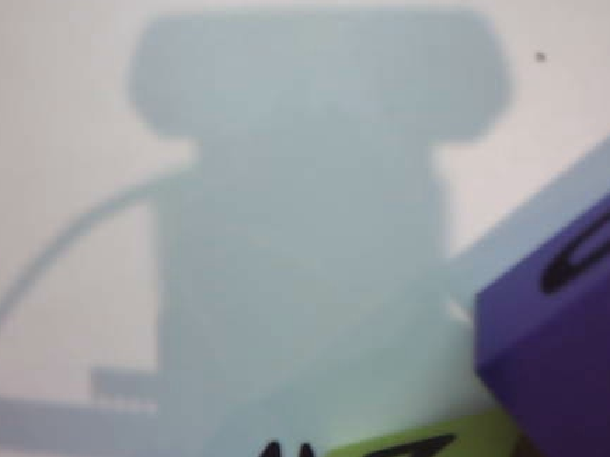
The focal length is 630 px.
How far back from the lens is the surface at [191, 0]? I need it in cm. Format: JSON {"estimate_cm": 14.3}
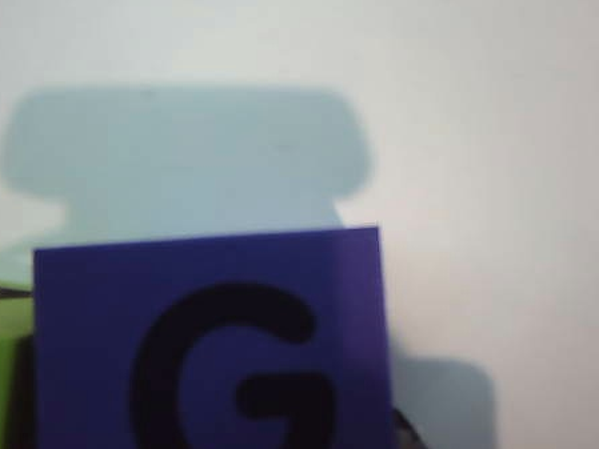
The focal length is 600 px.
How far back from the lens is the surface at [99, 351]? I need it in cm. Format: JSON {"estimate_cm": 8.3}
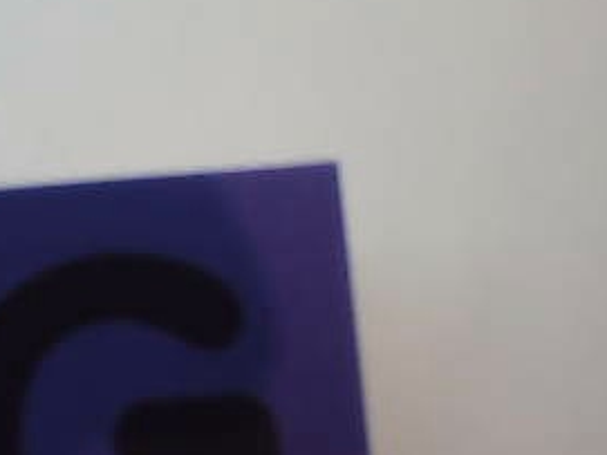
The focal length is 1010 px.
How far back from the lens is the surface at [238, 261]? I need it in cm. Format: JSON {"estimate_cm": 8.8}
